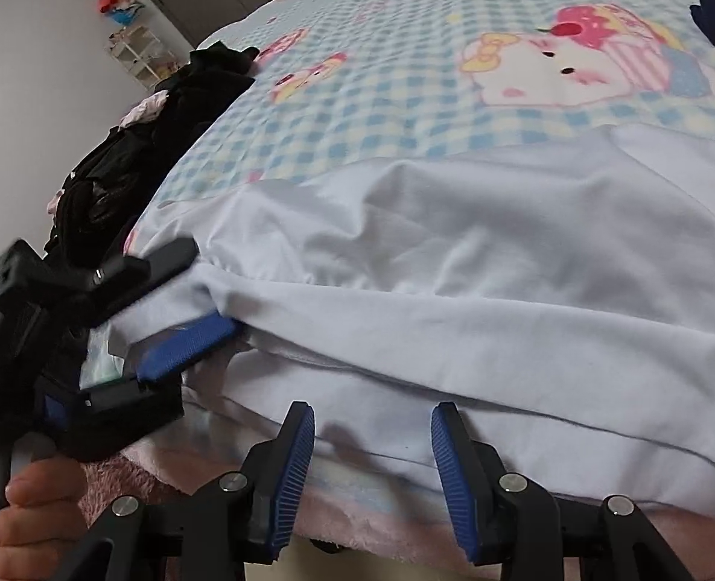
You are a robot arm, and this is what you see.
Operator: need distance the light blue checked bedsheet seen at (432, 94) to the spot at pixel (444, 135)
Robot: about 76 millimetres
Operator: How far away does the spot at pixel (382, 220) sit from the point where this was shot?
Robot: about 137 millimetres
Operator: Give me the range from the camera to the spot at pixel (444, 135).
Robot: about 211 millimetres
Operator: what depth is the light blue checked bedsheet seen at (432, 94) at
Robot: about 259 millimetres
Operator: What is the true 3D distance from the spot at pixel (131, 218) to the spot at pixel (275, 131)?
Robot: about 231 millimetres
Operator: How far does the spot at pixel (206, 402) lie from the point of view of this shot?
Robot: about 183 millimetres
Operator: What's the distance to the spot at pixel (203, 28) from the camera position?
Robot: about 2262 millimetres
